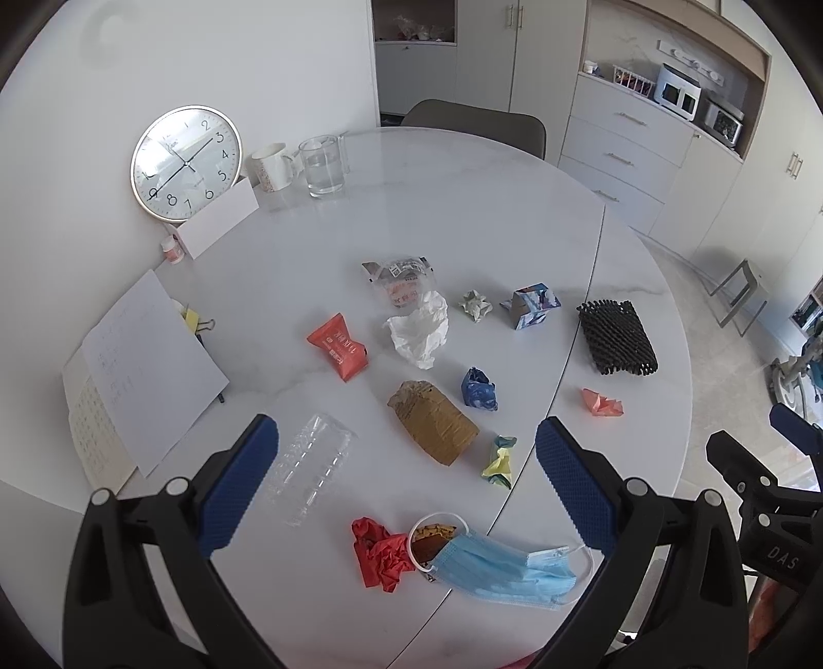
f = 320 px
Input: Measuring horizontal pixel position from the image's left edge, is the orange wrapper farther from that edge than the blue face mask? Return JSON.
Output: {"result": "no"}
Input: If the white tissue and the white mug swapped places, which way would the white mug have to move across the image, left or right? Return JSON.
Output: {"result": "right"}
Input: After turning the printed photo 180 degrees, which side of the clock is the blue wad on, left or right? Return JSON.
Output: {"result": "left"}
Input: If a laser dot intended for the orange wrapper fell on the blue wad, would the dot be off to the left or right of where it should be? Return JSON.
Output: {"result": "right"}
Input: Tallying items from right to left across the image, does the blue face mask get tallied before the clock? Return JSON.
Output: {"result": "yes"}
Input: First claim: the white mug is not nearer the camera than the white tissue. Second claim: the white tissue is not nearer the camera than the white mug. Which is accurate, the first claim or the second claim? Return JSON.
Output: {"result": "the first claim"}
